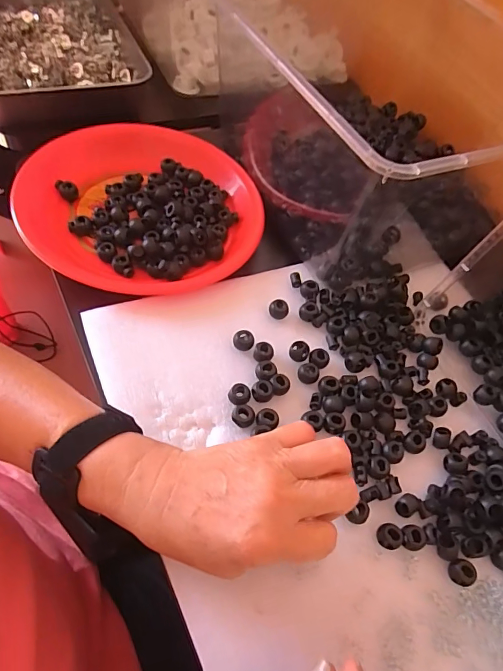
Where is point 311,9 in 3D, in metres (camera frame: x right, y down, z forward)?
(0.081, -0.440, 0.657)

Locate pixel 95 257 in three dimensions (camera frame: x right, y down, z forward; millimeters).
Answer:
(-145, -69, 404)

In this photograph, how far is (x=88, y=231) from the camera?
1.382 ft

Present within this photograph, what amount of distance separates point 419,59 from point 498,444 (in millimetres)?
500

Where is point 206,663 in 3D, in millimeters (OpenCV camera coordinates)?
(-28, 200, 232)

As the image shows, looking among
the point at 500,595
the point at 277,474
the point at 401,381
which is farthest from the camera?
the point at 401,381

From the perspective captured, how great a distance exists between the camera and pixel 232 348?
1.199 feet

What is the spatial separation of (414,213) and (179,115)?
0.314 metres

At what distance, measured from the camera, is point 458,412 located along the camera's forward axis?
36.5cm

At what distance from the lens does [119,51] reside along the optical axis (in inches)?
23.47

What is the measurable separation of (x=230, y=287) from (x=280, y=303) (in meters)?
0.050

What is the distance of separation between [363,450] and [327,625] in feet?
0.413

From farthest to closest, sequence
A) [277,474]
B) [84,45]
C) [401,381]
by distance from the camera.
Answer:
1. [84,45]
2. [401,381]
3. [277,474]

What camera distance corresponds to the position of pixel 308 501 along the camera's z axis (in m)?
0.231

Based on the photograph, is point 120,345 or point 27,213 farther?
point 27,213

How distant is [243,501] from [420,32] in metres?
0.608

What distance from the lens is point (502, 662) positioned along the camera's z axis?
9.91 inches

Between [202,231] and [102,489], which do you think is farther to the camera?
[202,231]

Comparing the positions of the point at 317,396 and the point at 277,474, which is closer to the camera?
the point at 277,474

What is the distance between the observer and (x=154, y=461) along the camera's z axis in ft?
0.811

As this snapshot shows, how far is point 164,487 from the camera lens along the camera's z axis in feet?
0.771

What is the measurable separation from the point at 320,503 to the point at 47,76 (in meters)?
0.542

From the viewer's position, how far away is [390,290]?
413mm
